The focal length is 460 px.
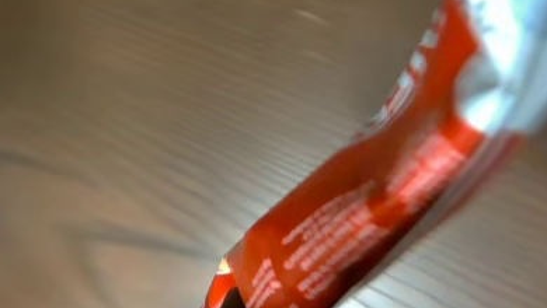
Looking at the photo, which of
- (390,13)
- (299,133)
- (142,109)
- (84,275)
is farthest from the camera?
(84,275)

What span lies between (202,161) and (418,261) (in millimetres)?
116

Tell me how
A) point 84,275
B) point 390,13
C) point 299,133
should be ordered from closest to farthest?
1. point 390,13
2. point 299,133
3. point 84,275

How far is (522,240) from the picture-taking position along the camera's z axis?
0.585 ft

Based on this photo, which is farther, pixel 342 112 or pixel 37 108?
pixel 37 108

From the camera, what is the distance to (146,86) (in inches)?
9.94

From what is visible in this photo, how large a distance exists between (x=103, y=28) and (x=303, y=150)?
5.69 inches

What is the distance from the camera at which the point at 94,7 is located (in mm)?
267

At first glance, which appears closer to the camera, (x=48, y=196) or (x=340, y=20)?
(x=340, y=20)

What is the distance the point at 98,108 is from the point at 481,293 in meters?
0.22

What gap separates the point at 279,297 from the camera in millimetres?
73

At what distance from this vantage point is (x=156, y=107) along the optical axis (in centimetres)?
25.0

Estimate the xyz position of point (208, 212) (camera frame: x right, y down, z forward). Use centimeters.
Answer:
(-3.5, 3.1, 23.9)

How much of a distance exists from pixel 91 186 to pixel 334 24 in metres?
0.17

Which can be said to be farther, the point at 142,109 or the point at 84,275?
the point at 84,275

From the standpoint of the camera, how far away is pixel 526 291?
17.9 centimetres

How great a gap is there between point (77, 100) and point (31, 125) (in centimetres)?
4.7

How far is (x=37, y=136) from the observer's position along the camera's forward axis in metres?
0.29

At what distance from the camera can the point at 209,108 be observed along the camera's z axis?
23.6 centimetres

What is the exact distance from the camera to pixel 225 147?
233mm

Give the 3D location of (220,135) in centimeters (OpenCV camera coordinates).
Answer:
(-2.7, -1.0, 23.4)

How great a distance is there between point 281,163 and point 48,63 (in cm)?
17.4

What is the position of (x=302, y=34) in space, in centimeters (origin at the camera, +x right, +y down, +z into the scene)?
(1.3, -5.6, 21.3)
